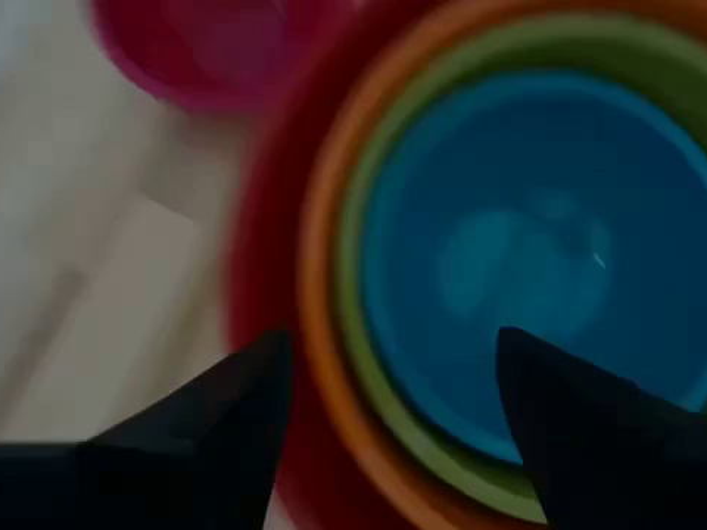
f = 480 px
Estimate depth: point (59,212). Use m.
0.248 m
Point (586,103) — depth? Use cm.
19.2 cm
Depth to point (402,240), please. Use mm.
193 mm
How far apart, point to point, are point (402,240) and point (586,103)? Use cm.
9.4 cm
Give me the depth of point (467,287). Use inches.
8.5 in
